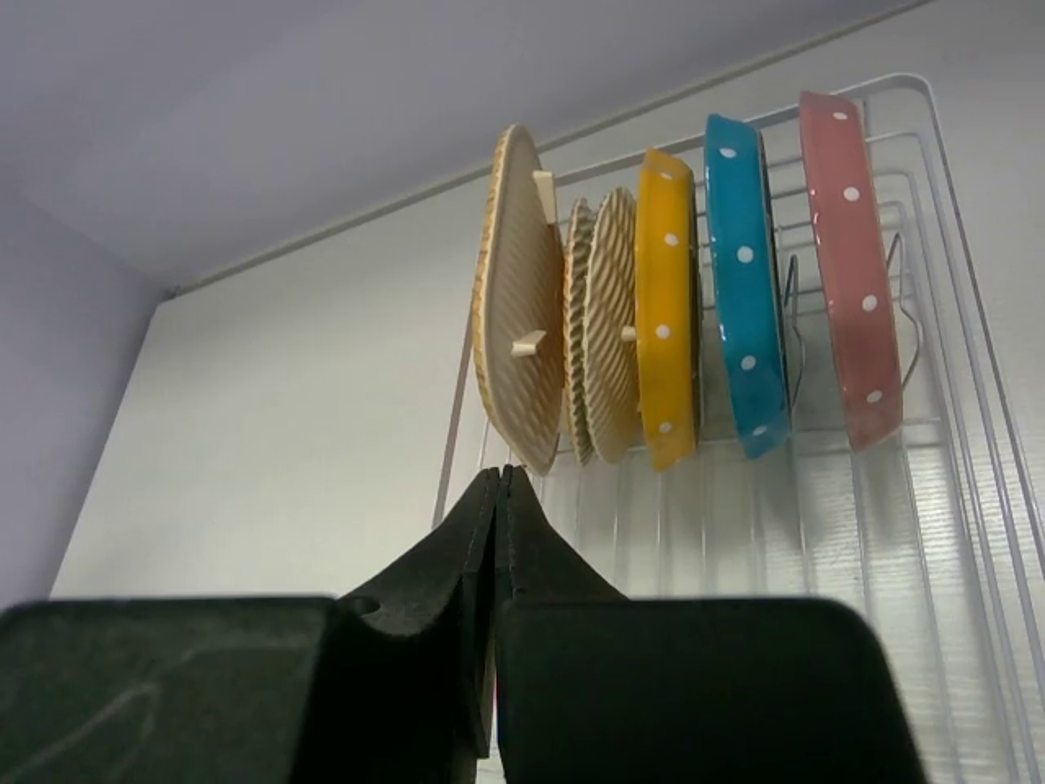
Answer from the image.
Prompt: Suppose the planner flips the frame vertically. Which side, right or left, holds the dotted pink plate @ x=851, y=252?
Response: right

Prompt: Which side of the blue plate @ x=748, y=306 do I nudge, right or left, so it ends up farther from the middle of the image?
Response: left

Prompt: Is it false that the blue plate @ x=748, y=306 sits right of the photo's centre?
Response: no

